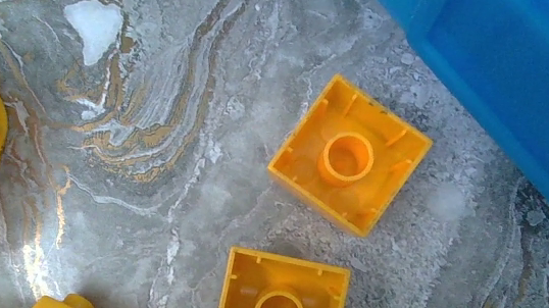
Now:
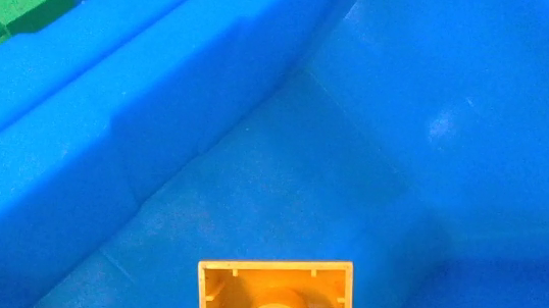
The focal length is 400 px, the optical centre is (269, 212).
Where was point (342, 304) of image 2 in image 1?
moved
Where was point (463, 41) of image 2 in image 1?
out of view
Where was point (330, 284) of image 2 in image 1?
moved
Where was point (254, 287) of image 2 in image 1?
moved
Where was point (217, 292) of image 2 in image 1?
moved
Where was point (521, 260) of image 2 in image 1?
out of view
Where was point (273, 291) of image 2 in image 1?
moved
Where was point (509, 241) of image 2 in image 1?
out of view
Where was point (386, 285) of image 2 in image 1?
out of view
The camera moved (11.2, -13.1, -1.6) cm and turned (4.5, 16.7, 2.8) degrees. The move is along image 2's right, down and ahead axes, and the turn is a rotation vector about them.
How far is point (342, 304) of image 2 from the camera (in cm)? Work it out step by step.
Same point in image 1: it moved, so can't triangulate
Depth ≈ 8.5 cm
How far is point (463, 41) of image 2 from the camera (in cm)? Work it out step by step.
Same point in image 1: out of view, so can't triangulate
Depth ≈ 14.1 cm
